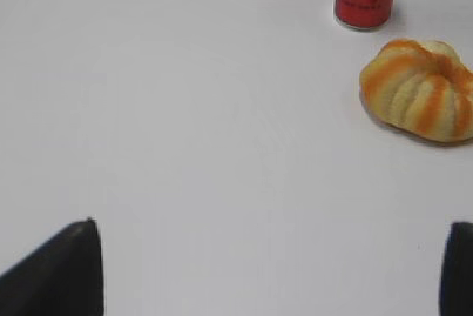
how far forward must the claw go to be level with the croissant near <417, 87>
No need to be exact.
13 in
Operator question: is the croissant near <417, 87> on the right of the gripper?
yes
